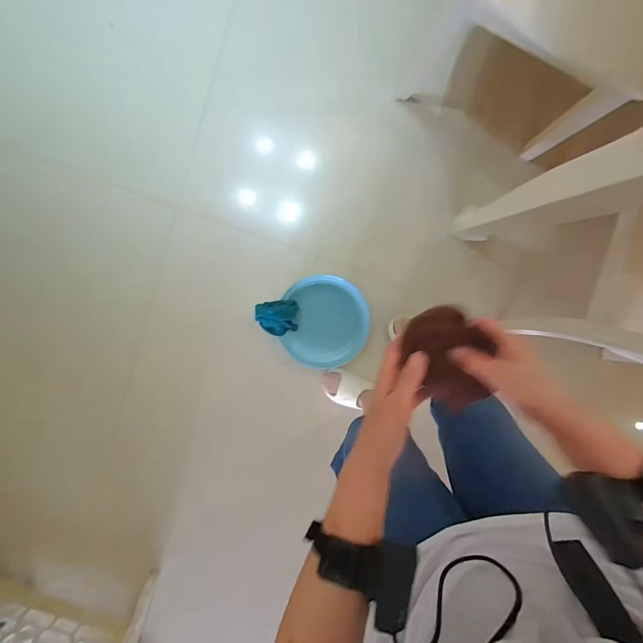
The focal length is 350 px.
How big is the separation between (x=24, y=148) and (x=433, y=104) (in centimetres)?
142.7

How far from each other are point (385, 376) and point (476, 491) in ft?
1.197

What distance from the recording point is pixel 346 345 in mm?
1039

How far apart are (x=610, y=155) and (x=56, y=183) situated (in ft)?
5.535

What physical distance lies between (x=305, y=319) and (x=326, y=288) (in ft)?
0.379

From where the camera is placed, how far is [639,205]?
0.684m

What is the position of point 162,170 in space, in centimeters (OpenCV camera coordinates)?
(-67.7, -64.6, 147.7)

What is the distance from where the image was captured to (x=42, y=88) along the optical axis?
4.090ft

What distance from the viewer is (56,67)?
4.071ft

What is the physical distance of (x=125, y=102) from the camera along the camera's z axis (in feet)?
4.418

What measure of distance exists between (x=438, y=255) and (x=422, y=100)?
52.6 centimetres

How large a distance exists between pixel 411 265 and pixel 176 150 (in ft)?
3.728

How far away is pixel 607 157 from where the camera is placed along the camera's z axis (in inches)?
19.79

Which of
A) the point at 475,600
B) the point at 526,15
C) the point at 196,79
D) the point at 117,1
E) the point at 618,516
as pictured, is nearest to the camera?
the point at 618,516

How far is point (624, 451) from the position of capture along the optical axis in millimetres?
301

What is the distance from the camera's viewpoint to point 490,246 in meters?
1.030

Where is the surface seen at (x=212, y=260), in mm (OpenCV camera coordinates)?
(-432, -243, 1366)

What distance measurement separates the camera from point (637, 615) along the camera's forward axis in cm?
30.8

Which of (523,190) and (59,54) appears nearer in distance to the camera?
(523,190)

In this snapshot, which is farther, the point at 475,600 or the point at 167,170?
the point at 167,170

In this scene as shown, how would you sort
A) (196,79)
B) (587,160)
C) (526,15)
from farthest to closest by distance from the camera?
(196,79) → (526,15) → (587,160)

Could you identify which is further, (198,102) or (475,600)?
(198,102)

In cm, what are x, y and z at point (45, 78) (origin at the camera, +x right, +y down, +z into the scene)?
(-98.9, -87.1, 123.9)
